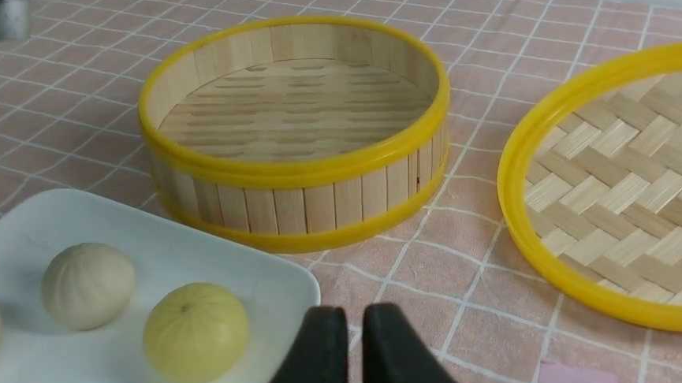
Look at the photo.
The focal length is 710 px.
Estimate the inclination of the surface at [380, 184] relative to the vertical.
1°.
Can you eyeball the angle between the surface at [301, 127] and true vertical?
86°.
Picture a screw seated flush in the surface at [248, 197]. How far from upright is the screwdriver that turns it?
89°.
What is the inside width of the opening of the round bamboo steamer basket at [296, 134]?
21.8 cm.
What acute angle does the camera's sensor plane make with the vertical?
37°.
